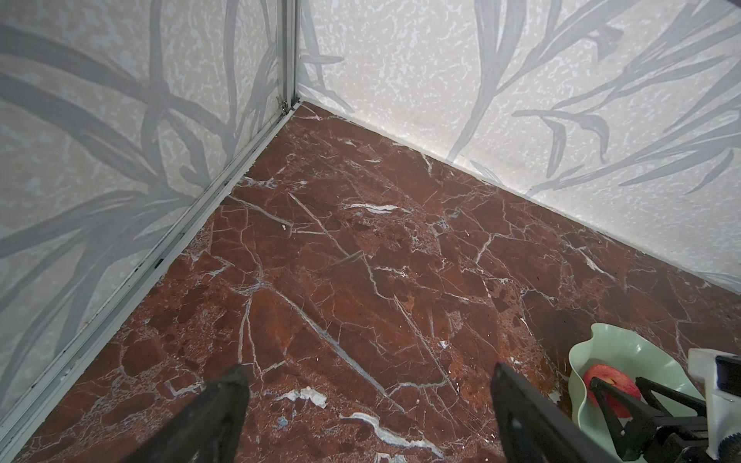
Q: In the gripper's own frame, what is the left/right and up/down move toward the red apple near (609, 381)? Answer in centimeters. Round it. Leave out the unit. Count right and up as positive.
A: (+32, -24)
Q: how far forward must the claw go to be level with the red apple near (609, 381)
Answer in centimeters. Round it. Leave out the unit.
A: 16
